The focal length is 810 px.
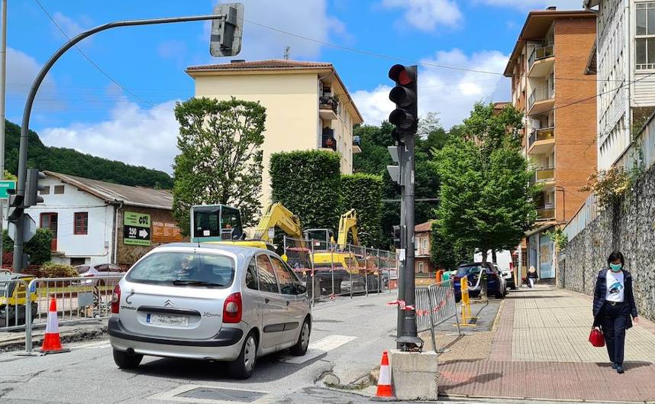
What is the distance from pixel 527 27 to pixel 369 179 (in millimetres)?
15246

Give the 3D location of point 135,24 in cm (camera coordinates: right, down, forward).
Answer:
(-381, -353, 1600)

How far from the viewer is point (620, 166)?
20.7 metres

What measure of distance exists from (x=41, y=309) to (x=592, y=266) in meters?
19.7

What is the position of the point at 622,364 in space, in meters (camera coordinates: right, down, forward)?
(4.00, 2.20, 11.07)

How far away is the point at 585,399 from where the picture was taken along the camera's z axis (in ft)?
30.7

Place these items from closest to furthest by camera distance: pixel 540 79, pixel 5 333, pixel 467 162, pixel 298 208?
pixel 5 333, pixel 467 162, pixel 298 208, pixel 540 79

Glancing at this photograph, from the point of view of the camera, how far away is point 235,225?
3266cm

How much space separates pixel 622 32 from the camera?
30.4 meters

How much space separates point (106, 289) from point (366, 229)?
38008mm

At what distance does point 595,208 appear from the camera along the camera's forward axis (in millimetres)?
28940

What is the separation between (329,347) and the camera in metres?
14.2

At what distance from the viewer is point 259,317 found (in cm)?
1054

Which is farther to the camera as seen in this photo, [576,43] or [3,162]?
[576,43]

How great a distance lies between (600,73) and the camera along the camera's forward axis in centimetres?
3733

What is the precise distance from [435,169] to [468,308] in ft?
60.3

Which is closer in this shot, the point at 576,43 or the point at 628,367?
the point at 628,367

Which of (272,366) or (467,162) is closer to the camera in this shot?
(272,366)

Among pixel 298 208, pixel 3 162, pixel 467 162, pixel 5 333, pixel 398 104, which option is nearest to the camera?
pixel 398 104

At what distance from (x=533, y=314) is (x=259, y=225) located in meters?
12.8

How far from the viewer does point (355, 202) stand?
54849 mm

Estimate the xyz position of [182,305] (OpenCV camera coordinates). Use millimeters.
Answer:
(-1731, 1240, 9770)

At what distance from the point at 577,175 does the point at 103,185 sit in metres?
31.2
